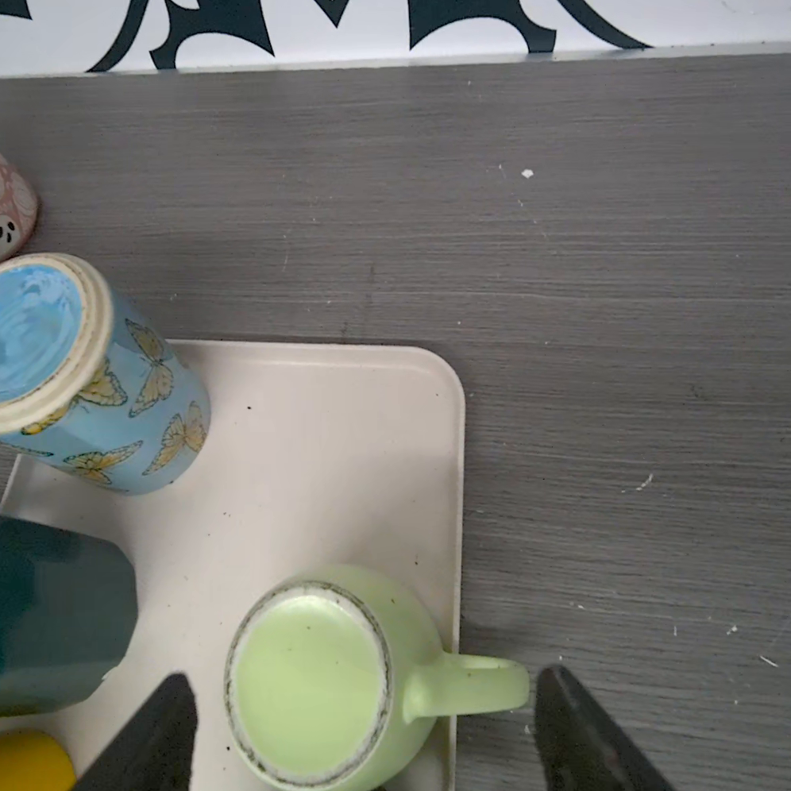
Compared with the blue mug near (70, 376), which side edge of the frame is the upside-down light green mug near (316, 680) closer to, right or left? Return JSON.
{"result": "right"}
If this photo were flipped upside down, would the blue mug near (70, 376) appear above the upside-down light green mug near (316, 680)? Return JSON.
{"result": "no"}
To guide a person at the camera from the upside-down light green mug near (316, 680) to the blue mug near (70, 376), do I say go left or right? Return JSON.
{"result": "left"}
